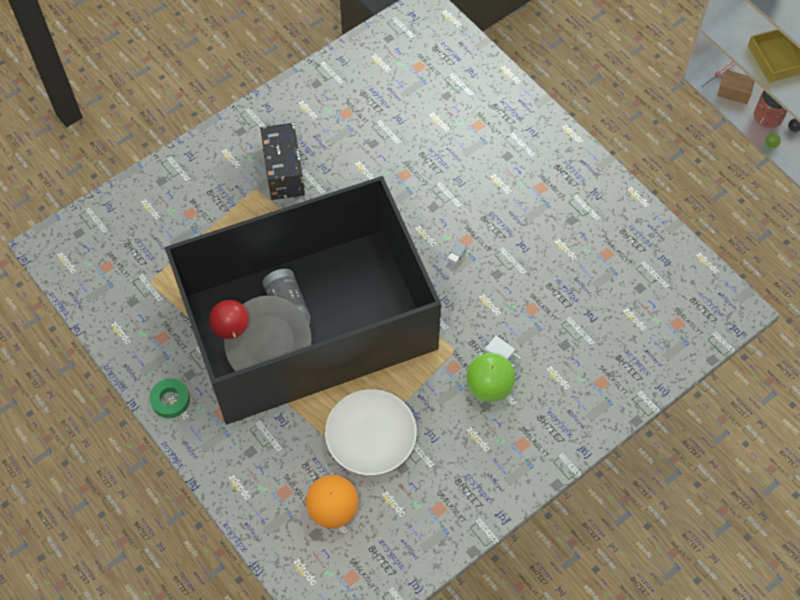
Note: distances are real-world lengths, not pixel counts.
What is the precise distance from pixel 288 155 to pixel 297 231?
0.582 ft

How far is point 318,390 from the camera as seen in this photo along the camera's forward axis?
6.764 ft

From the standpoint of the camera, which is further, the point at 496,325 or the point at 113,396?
the point at 113,396

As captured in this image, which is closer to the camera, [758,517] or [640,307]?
[640,307]

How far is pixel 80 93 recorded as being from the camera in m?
3.487

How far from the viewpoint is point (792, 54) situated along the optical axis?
3264 mm

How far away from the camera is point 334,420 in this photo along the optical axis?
6.637 ft

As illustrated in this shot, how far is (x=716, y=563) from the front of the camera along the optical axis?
9.395 feet

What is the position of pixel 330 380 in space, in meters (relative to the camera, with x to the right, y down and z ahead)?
(-0.115, 0.133, 2.045)

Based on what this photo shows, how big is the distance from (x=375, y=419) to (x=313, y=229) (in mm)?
345

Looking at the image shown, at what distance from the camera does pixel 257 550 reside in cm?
194.5

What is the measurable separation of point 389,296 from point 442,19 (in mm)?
629

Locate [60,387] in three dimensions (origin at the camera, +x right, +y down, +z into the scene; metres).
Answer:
(-0.845, 0.218, 3.070)

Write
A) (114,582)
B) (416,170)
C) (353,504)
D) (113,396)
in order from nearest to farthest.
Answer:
(353,504) → (416,170) → (114,582) → (113,396)

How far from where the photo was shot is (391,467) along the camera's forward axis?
1.979 metres

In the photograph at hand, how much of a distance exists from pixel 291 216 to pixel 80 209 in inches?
17.26

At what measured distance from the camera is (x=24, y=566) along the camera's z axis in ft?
9.390
